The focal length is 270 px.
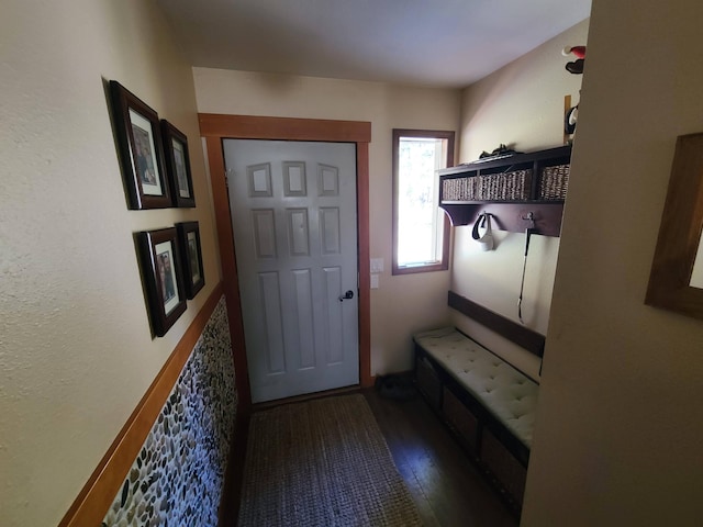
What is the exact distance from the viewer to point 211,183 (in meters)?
1.77

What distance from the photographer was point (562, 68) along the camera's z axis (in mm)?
1391

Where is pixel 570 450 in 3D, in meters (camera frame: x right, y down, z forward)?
(0.61, 0.52, 0.76)

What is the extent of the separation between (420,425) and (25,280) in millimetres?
2142

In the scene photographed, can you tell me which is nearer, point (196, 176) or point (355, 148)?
point (196, 176)

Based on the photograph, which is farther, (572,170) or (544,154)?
(544,154)

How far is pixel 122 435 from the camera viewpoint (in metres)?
0.66

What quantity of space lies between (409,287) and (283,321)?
41.3 inches

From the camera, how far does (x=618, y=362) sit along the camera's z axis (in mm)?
626

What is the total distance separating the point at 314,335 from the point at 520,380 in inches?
56.0

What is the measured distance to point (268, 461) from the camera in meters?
1.71

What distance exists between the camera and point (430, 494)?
150 centimetres

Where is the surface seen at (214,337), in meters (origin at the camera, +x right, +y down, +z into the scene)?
(-0.79, 0.43, 1.58)

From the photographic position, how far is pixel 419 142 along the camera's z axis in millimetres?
2158

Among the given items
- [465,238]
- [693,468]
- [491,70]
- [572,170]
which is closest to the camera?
[693,468]

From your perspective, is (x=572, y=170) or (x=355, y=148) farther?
(x=355, y=148)

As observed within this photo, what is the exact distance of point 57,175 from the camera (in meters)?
0.54

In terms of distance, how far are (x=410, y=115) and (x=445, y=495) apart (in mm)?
2424

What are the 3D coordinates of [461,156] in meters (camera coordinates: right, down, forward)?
(0.87, -0.85, 2.16)

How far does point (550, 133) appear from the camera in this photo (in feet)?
4.83

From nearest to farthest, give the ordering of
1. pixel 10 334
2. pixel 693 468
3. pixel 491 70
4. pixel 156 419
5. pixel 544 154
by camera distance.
pixel 10 334 < pixel 693 468 < pixel 156 419 < pixel 544 154 < pixel 491 70

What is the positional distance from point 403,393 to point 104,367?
79.9 inches

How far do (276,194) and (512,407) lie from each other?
1912 millimetres
